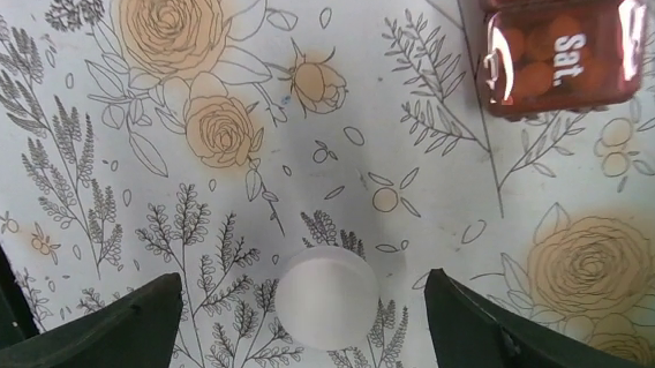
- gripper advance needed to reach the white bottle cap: 6 mm
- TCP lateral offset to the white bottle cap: Right by 8 mm
